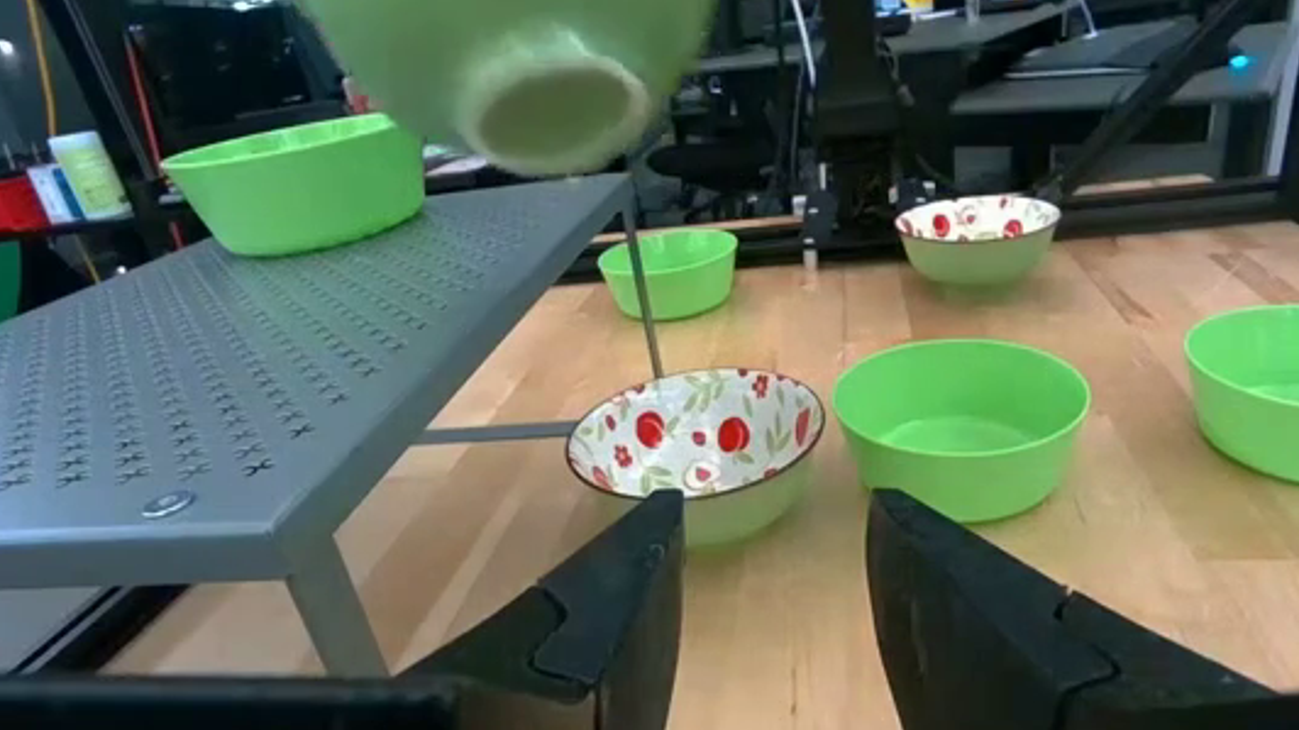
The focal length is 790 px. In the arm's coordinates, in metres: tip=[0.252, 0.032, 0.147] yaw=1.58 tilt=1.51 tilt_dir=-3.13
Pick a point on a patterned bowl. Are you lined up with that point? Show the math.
Patterned bowl: pixel (709, 430)
Spot straight below the gripper: below the picture
Offset right in the picture ≈ -0.026 m
Offset up in the picture ≈ 0.288 m
Picture right, in the arm's axes = (cos(yaw), sin(yaw)) = (cos(1.58), sin(1.58)) = (-0.009, 1.000)
Picture up, in the arm's axes = (-sin(yaw), cos(yaw)) = (-1.000, -0.009)
Move = offset right × picture right + offset up × picture up = -0.026 × (-0.009, 1.000) + 0.288 × (-1.000, -0.009) = (-0.288, -0.029) m
New position = tip + move = (0.252, 0.032) + (-0.288, -0.029) = (-0.036, 0.003) m
Length of the move = √((-0.288)² + (-0.029)²) = 0.289 m
Lined up (within 0.02 m)? 0.289 ≥ 0.02, so no
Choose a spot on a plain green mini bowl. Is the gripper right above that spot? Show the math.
Plain green mini bowl: pixel (301, 186)
Spot straight below the gripper: below the picture
Offset right in the picture ≈ -0.188 m
Offset up in the picture ≈ 0.260 m
Picture right, in the arm's axes = (cos(yaw), sin(yaw)) = (cos(1.58), sin(1.58)) = (-0.009, 1.000)
Picture up, in the arm's axes = (-sin(yaw), cos(yaw)) = (-1.000, -0.009)
Move = offset right × picture right + offset up × picture up = -0.188 × (-0.009, 1.000) + 0.260 × (-1.000, -0.009) = (-0.258, -0.190) m
New position = tip + move = (0.252, 0.032) + (-0.258, -0.190) = (-0.006, -0.158) m
Length of the move = √((-0.258)² + (-0.190)²) = 0.320 m
Lined up (within 0.02 m)? 0.320 ≥ 0.02, so no
